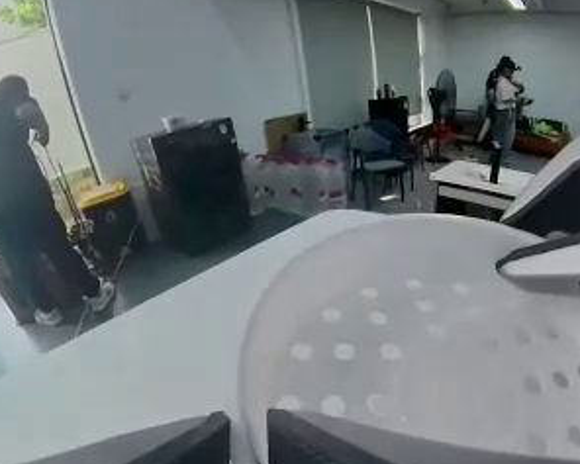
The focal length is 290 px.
Guess how far the spot at x=373, y=40 is from the lens. 3.82 m.
Distance from the spot at x=296, y=130 to the spot at x=36, y=247? 2.72 m
how far away is the spot at x=263, y=235 from the spot at x=18, y=355 Roughly 1.77 m in a straight line.
Let me know whether the spot at x=296, y=130 is farther from the camera than 5.8 m. Return a boolean. False
